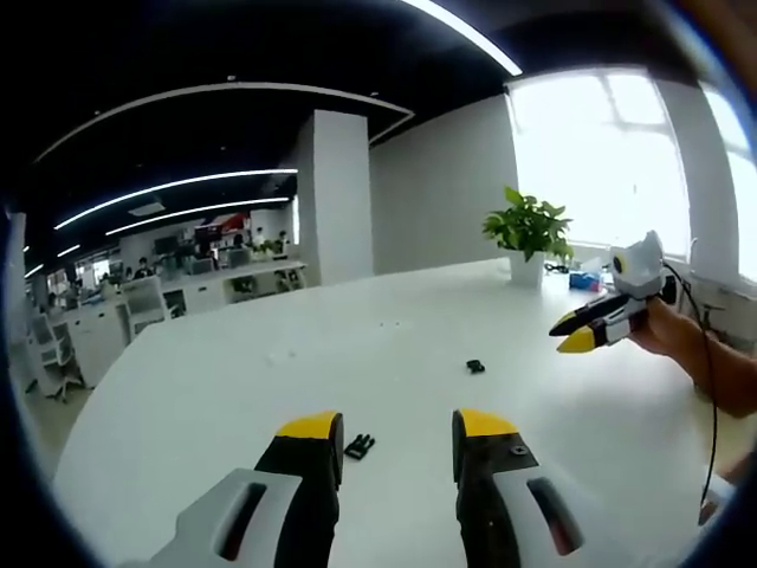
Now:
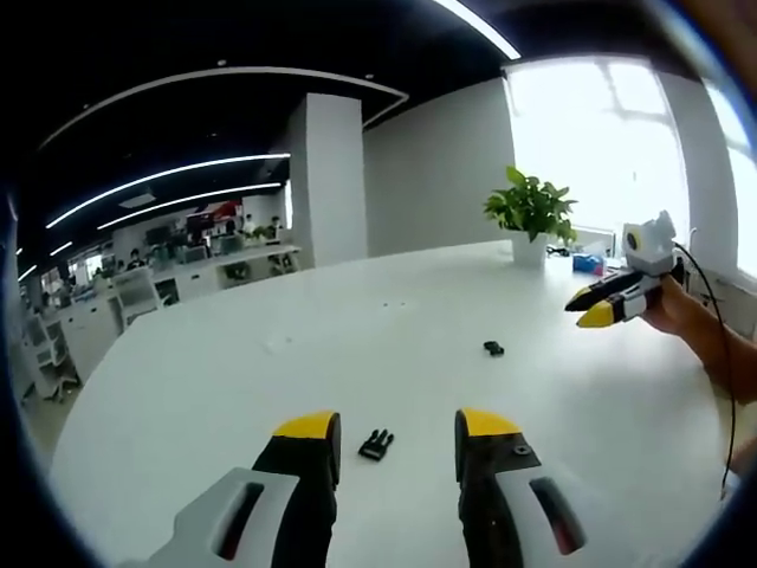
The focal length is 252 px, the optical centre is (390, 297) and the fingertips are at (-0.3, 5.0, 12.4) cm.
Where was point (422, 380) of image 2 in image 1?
[413, 394]
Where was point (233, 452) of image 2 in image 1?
[234, 457]
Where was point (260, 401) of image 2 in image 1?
[264, 407]
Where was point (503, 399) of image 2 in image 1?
[495, 408]
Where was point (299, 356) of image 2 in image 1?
[301, 370]
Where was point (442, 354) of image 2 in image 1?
[434, 371]
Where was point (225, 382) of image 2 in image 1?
[232, 390]
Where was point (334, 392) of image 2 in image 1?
[333, 400]
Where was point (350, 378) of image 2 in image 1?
[347, 389]
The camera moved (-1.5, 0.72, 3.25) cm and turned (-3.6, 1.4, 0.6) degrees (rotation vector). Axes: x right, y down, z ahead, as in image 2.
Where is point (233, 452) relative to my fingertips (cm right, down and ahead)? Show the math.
In image 1: (234, 457)
Lens distortion: too large to triangulate
Depth ≈ 15.9 cm
Right of the camera ≈ -14.0 cm
Down from the camera ≈ 13.8 cm
From the fingertips = (right, down, depth) - fingertips = (-14.0, 13.8, 15.9) - (-0.3, 5.0, 12.4) = (-13.7, 8.8, 3.5) cm
If I closed now, would that point be between the fingertips? no
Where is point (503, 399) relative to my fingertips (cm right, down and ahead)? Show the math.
In image 1: (495, 408)
Lens distortion: too large to triangulate
Depth ≈ 22.0 cm
Right of the camera ≈ 11.4 cm
Down from the camera ≈ 10.2 cm
From the fingertips = (right, down, depth) - fingertips = (11.4, 10.2, 22.0) - (-0.3, 5.0, 12.4) = (11.7, 5.2, 9.6) cm
If I closed now, would that point be between the fingertips? no
